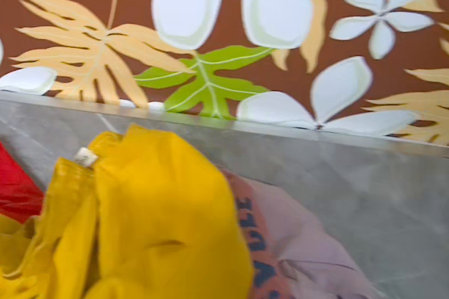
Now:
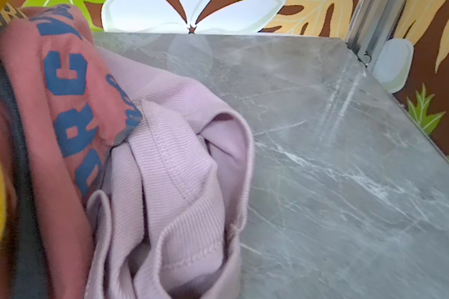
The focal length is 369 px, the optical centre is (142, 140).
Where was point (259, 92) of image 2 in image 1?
[383, 229]
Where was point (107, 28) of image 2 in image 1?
[241, 119]
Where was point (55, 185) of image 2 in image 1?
out of view
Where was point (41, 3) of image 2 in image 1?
[185, 97]
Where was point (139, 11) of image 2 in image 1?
[273, 109]
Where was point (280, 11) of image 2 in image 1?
[412, 123]
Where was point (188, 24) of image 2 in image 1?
[316, 123]
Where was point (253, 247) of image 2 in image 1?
out of view
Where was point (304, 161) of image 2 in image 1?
out of view
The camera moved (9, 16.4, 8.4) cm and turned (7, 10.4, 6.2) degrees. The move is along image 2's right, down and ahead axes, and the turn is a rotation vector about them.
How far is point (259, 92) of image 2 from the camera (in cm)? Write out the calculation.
Match in image 1: (383, 229)
Lens distortion: small, but non-square pixels can throw off triangulation
Depth ≈ 36.0 cm
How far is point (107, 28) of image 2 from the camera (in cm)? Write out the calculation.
Match in image 1: (241, 119)
Lens distortion: small, but non-square pixels can throw off triangulation
Depth ≈ 48.0 cm
